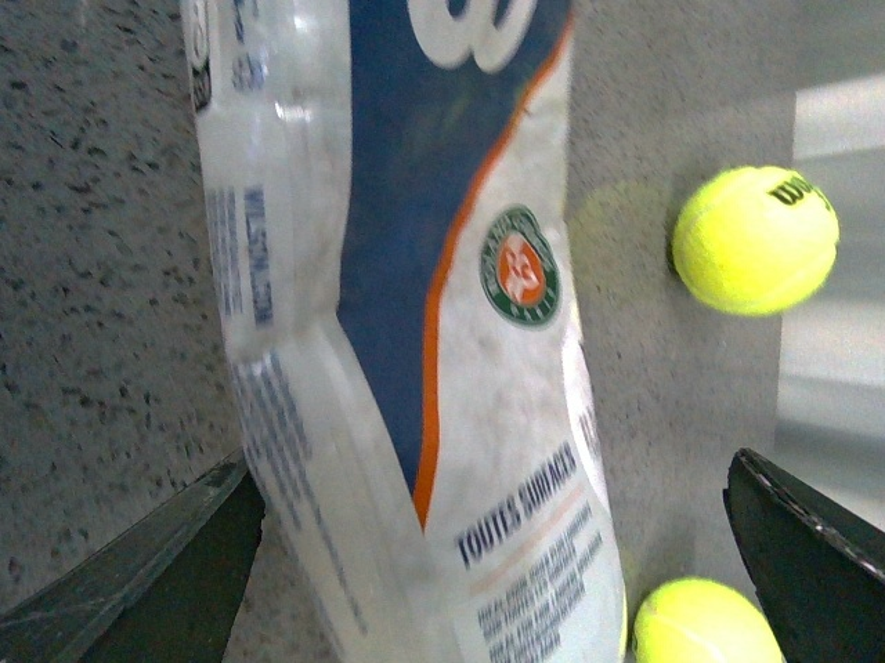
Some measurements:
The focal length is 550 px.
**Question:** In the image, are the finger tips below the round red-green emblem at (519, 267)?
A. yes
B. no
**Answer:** A

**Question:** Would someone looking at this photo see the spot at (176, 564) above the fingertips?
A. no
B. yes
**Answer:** A

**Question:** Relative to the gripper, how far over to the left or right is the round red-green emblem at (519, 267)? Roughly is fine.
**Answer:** Right 8 millimetres

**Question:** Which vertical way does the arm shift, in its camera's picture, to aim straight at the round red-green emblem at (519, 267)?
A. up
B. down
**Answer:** A

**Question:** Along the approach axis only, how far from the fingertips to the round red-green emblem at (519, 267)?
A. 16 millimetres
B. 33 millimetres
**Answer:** B

